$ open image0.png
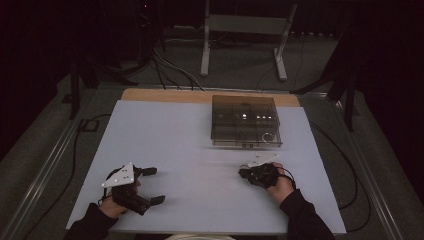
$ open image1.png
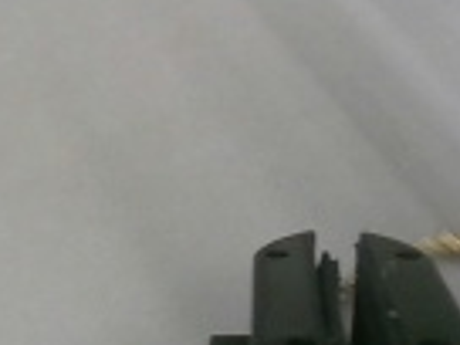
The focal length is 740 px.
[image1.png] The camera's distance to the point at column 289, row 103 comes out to 0.136 meters.
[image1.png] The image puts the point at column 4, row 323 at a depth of 0.114 meters.
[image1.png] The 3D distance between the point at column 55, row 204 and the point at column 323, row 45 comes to 0.058 meters.
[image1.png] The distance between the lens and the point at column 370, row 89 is 0.137 meters.
